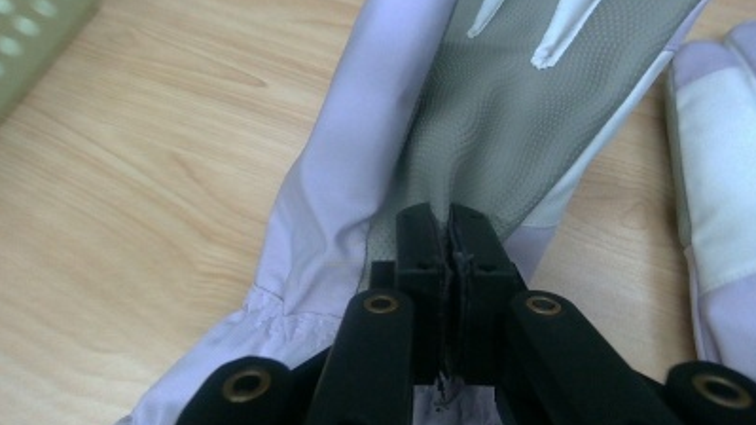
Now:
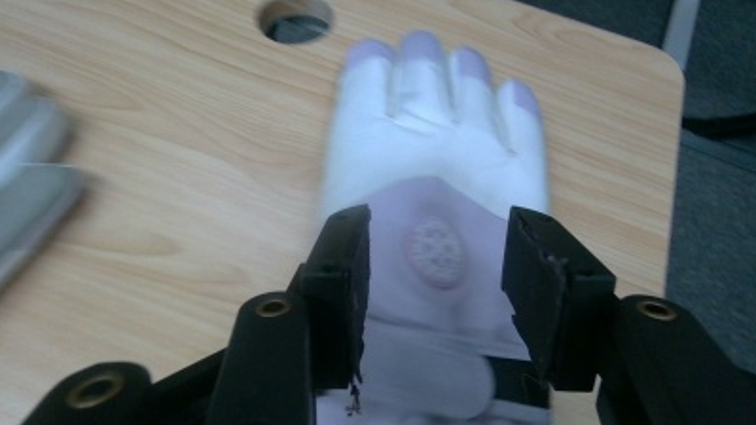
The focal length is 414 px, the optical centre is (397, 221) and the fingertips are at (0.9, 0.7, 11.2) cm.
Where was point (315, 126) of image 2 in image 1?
[629, 149]
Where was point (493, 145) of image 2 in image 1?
out of view
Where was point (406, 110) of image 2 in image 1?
out of view
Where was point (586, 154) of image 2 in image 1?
out of view
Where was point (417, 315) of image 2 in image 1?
out of view
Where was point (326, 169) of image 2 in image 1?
[698, 214]
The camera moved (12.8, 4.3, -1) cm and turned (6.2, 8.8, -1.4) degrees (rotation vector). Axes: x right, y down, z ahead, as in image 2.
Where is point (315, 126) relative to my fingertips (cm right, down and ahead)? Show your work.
Match in image 1: (629, 149)
Lens distortion: small
With the camera's turn undone = (629, 149) rotated by (-6.2, -8.8, 1.4) degrees = (550, 202)
Shift in x = 550 - 315 = 235 px
Pixels from centre = 550 - 397 = 153 px
Depth = (focal length · move right - pixels from centre · move ahead) / shift = (414 · 12.8 - 153 · (-1)) / 235 = (5299.2 - (-153)) / 235 = 5452.2 / 235 = 23.2 cm
Right of the camera = (x - centre x) · depth / focal length = (315 - 397) · 23.2 / 414 = -4.6 cm
Down from the camera = (y - centre y) · depth / focal length = (126 - 221) · 23.2 / 414 = -5.3 cm
From the fingertips = (right, down, depth) - fingertips = (-4.6, -5.3, 23.2) - (0.9, 0.7, 11.2) = (-5.5, -6.0, 12.0) cm
Between the fingers? no
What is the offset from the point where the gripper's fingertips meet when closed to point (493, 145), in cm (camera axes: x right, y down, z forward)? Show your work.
Match in image 1: out of view, so can't triangulate
Depth by eye ≈ 18.9 cm
Right of the camera = (x - centre x) · depth / focal length = (493 - 397) · 18.9 / 414 = 4.4 cm
Down from the camera = (y - centre y) · depth / focal length = (145 - 221) · 18.9 / 414 = -3.5 cm
From the fingertips = (right, down, depth) - fingertips = (4.4, -3.5, 18.9) - (0.9, 0.7, 11.2) = (3.5, -4.2, 7.7) cm
Between the fingers? no
